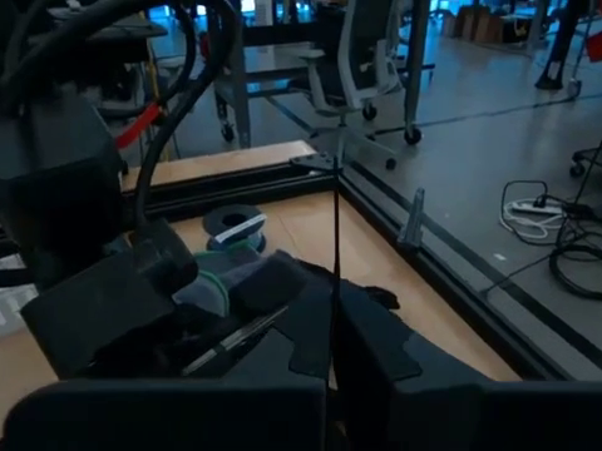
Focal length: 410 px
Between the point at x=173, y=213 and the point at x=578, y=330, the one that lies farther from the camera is the point at x=578, y=330.
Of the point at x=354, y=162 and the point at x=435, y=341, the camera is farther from the point at x=354, y=162.
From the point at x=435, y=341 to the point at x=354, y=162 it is 2.22 m.
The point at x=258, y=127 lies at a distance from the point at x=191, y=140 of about 0.48 m.
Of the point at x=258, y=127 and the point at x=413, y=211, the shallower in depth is the point at x=413, y=211.
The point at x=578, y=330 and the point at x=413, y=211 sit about 1.31 m from each other.
